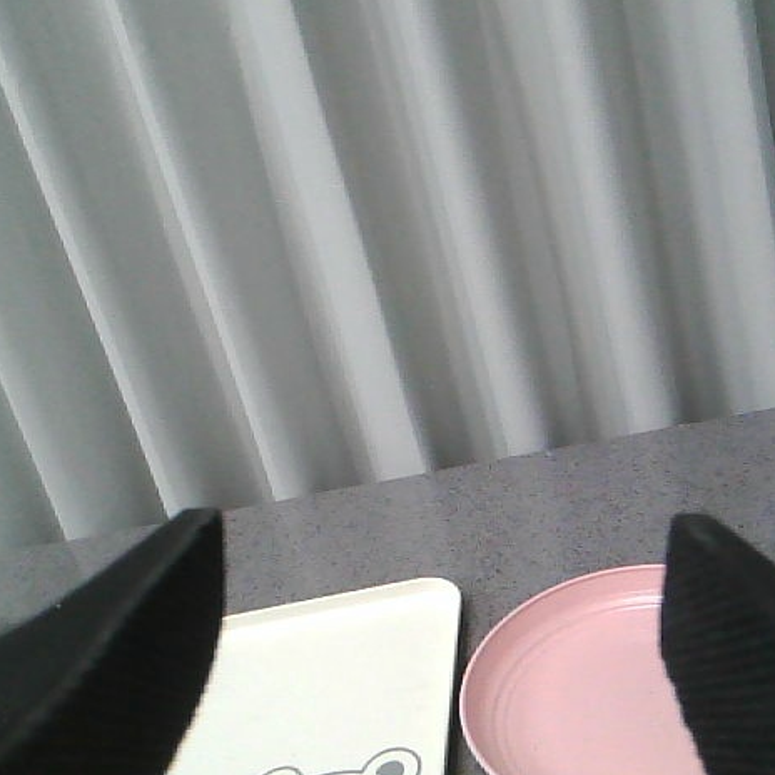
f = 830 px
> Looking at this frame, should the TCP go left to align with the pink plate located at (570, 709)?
No.
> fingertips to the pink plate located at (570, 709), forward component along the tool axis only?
~26.1 cm.
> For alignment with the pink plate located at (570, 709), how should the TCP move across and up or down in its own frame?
Right: 6.9 cm / down: 27.3 cm.
